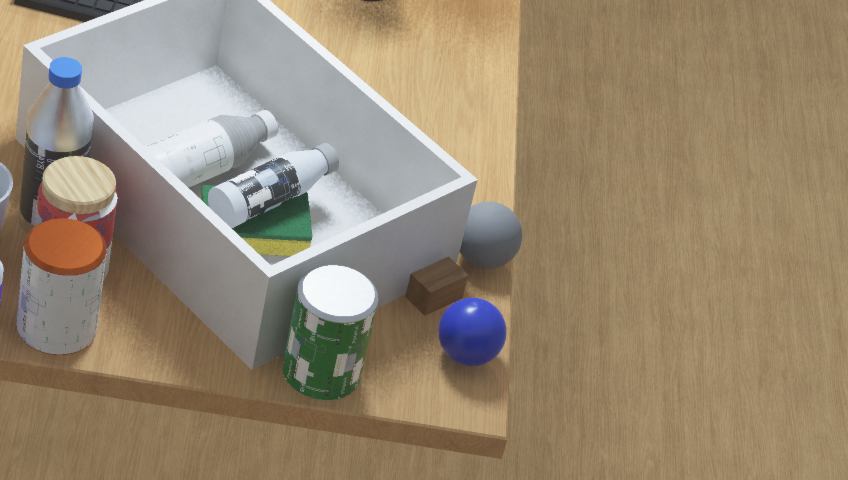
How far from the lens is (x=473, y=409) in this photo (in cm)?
232.6

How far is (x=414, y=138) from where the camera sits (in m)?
2.418

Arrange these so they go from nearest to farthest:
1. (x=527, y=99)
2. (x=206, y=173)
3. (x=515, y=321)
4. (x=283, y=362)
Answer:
(x=283, y=362), (x=206, y=173), (x=515, y=321), (x=527, y=99)

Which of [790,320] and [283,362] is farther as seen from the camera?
[790,320]

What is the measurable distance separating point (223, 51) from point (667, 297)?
1.437m

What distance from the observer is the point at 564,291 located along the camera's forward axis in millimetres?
3858

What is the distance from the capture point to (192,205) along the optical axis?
2.288m

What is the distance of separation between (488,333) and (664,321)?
5.093 feet

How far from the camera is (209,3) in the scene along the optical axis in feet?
8.390

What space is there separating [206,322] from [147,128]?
0.925ft

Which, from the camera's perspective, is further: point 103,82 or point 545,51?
point 545,51

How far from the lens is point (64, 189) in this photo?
227.7 cm

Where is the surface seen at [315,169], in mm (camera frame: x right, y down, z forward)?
(-106, -69, 2435)

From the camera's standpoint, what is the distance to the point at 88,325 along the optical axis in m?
2.272

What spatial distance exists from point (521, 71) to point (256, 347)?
2.020 metres

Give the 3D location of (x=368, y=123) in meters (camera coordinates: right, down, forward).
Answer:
(-0.055, -0.116, 2.466)

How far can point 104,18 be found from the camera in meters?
2.467
